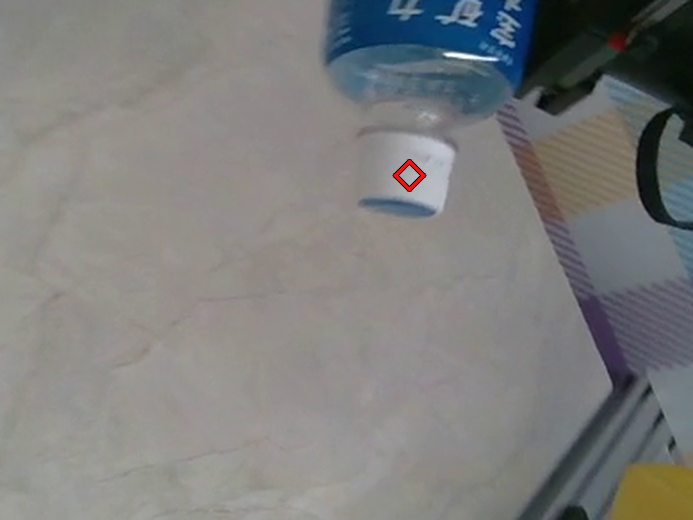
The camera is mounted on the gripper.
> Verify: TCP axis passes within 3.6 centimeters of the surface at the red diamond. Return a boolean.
False
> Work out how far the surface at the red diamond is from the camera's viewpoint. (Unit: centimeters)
Depth: 21.2 centimeters.
